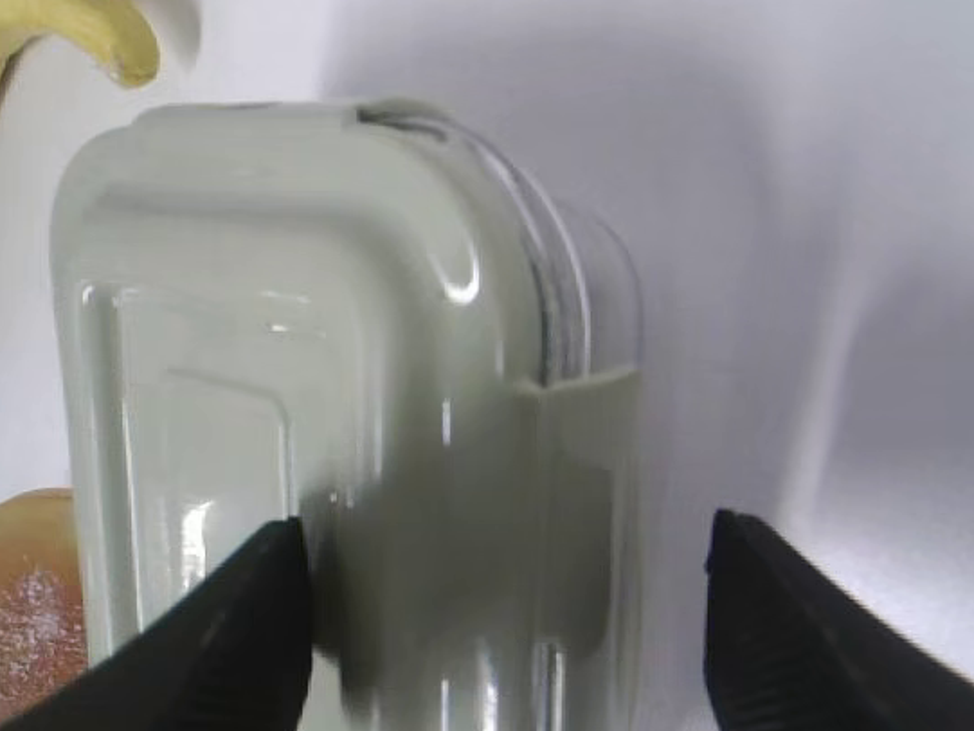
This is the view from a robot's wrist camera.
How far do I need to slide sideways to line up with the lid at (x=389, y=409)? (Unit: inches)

left 0.6

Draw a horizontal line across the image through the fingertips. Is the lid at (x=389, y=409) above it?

yes

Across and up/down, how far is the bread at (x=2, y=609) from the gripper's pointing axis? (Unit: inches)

left 4.6 / down 2.3

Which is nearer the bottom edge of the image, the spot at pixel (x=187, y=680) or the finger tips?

the spot at pixel (x=187, y=680)

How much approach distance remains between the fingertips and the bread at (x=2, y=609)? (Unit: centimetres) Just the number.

7.3

